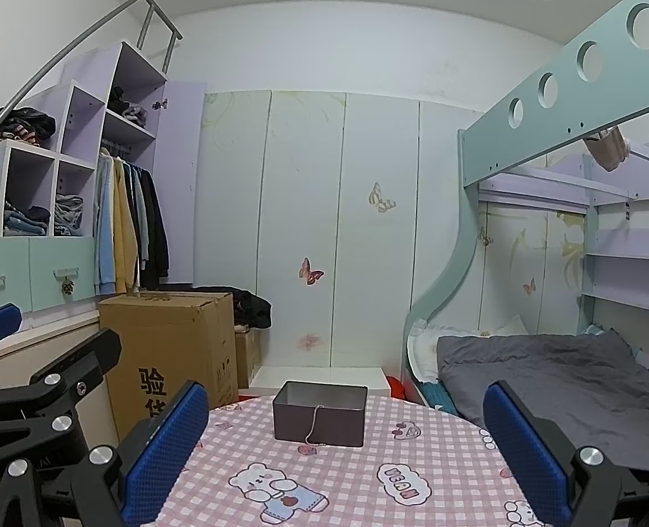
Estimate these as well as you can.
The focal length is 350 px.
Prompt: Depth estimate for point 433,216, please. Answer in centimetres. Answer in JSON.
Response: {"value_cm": 171.1}

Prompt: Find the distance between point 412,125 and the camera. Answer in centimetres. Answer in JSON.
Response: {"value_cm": 170.2}

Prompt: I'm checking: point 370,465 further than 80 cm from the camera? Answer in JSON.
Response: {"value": false}

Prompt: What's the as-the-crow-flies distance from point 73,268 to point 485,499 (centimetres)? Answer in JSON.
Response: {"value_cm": 135.1}

